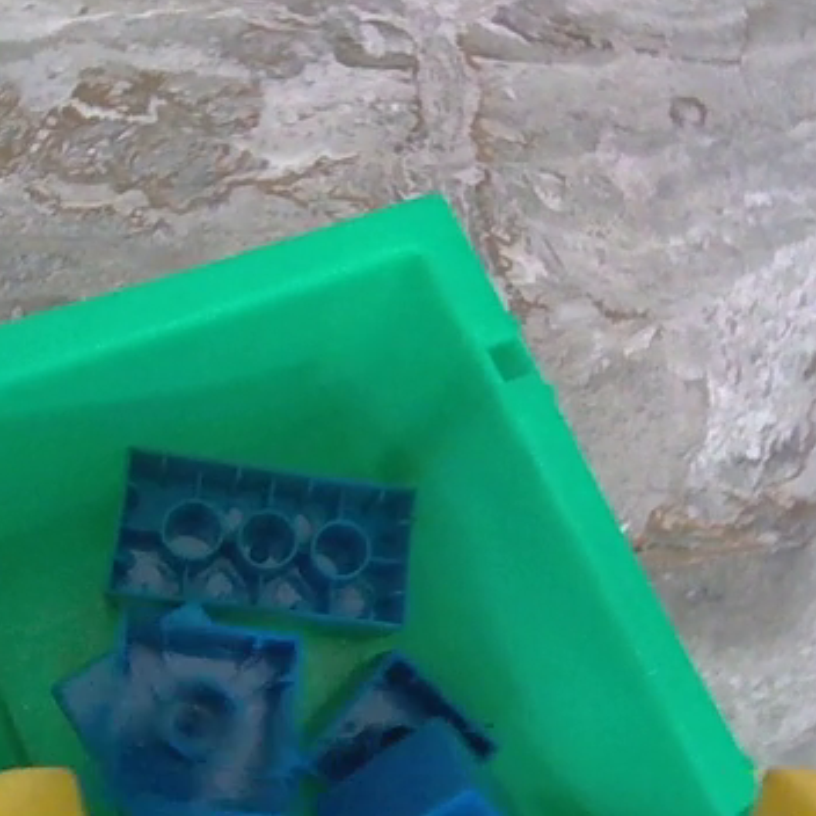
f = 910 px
**How wide should I open the fingers to get around the blue brick at pixel (214,534) (m)? Digits only.**
0.030

**What's the end-to-end length of the blue brick at pixel (214,534) (m)? Digits only.**
0.062

**Can you tell how far the blue brick at pixel (214,534) is from the camera (m)? Digits only.**
0.196

